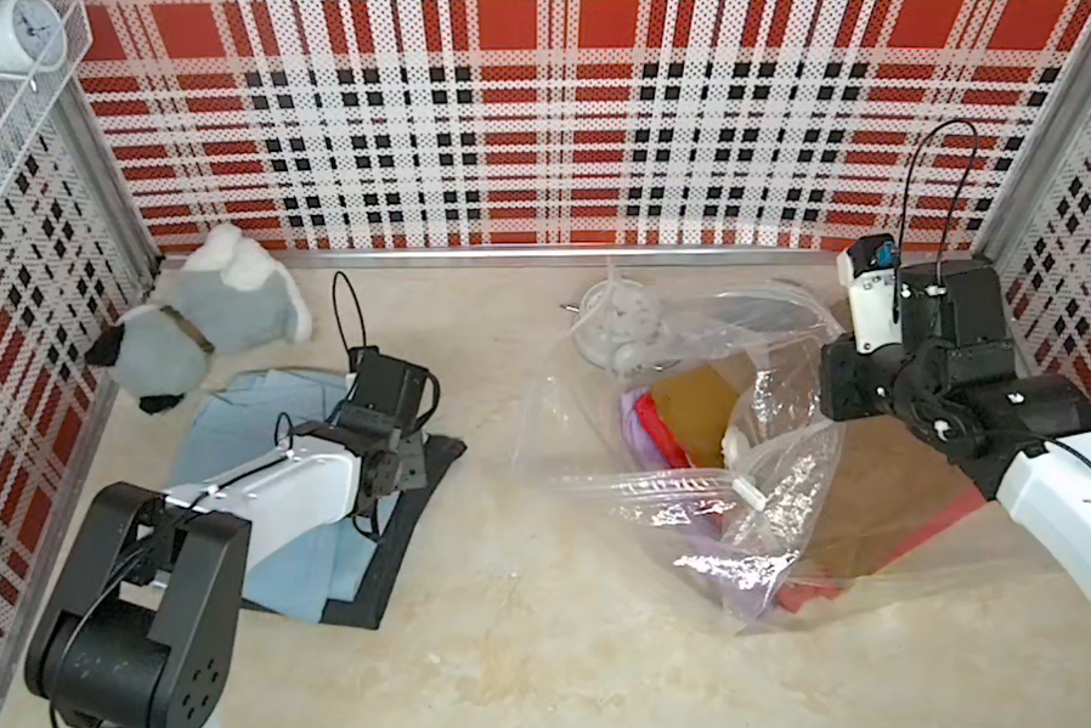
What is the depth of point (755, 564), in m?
0.788
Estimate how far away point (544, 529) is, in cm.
97.5
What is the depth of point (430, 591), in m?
0.928
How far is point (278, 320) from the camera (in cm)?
107.9
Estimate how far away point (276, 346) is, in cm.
110.1
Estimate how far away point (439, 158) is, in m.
1.176
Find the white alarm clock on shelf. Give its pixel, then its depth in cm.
(7, 27), 81.1 cm
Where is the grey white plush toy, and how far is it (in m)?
(233, 291), 1.078 m
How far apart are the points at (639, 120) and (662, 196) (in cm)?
13.9
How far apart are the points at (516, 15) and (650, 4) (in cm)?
15.1
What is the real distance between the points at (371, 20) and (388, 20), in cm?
1.9
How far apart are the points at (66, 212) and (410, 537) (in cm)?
59.0
